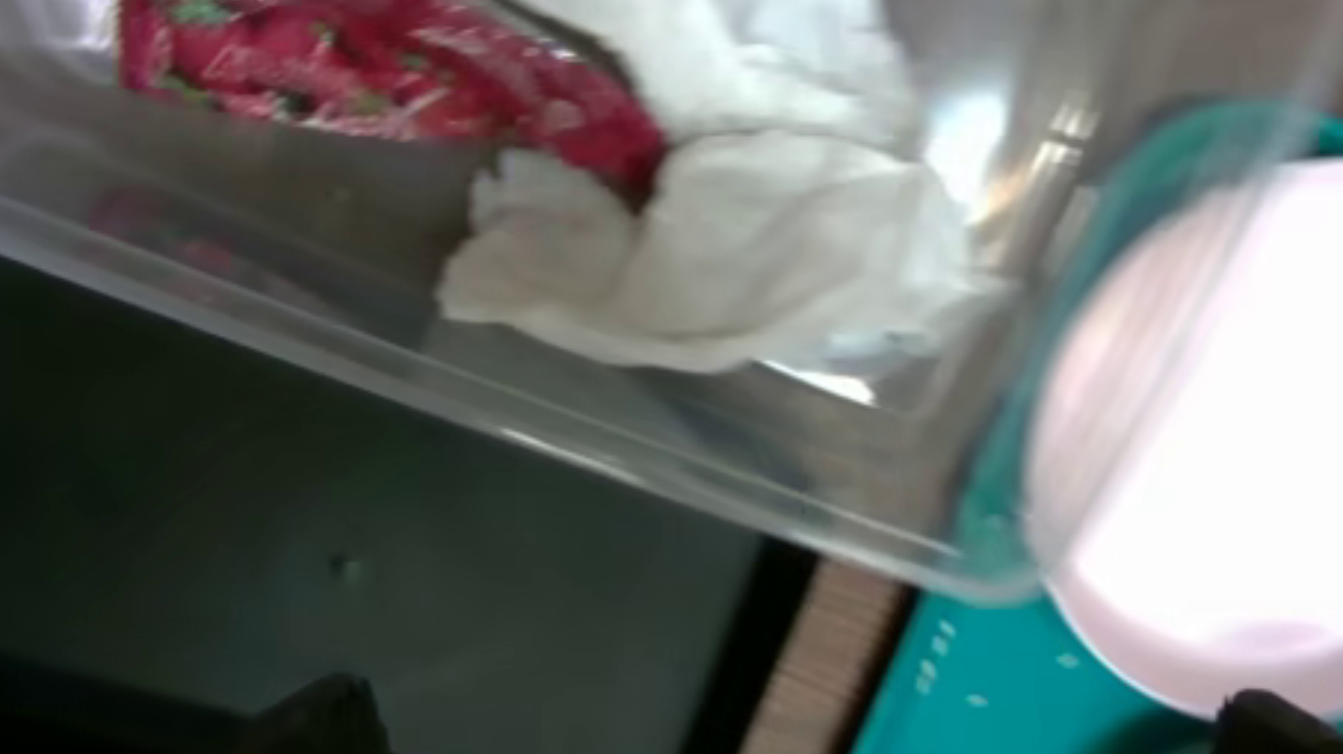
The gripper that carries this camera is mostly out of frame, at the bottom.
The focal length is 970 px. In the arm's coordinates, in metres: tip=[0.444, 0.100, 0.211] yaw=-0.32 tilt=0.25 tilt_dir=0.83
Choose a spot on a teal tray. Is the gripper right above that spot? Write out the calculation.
Teal tray: pixel (1007, 734)
Going straight down, the gripper lands at: (732, 363)
Gap right in the image ≈ 0.094 m
Gap up in the image ≈ -0.138 m
Image right, in the arm's axes = (cos(yaw), sin(yaw)) = (cos(-0.32), sin(-0.32)) = (0.949, -0.315)
Image up, in the arm's axes = (-sin(yaw), cos(yaw)) = (0.315, 0.949)
Move = gap right · image right + gap up · image up = 0.094 · (0.949, -0.315) + (-0.138) · (0.315, 0.949) = (0.046, -0.161) m
Goal = tip + move = (0.444, 0.100) + (0.046, -0.161) = (0.490, -0.061) m
Length of the move = √(0.046² + (-0.161)²) = 0.167 m
Lined up (within 0.02 m)? 0.167 ≥ 0.02, so no
